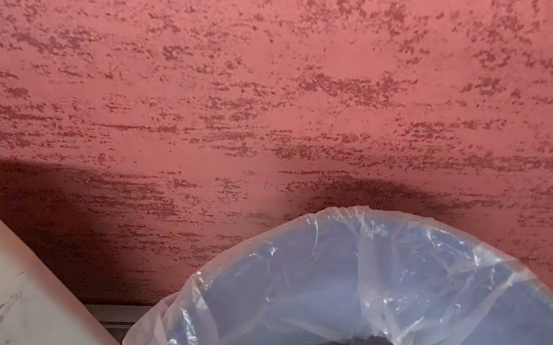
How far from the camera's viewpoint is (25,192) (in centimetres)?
39.7

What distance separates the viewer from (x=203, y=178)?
1.146 ft

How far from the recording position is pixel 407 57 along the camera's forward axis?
23.7cm

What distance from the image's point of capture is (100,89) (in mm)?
300

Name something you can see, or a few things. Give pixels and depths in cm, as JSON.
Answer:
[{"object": "blue lined bin", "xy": [337, 242], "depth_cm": 24.2}]

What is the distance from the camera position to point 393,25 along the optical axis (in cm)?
22.6

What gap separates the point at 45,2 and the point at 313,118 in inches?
6.94

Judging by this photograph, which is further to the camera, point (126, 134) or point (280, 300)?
point (126, 134)

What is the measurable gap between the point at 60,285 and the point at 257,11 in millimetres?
258

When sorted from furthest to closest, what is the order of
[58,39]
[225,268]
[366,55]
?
1. [58,39]
2. [366,55]
3. [225,268]

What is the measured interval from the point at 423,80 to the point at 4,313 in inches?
12.28

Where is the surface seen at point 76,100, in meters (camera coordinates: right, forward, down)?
(-0.143, 0.311, -0.048)

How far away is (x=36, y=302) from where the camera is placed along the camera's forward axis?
0.295 metres

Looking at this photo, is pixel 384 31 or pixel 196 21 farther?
pixel 196 21

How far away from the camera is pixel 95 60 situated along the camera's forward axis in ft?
0.931

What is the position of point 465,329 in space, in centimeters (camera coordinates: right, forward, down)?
(13.5, 23.9, 10.5)

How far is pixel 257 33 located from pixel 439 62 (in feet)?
0.390

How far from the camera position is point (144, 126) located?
31.8cm
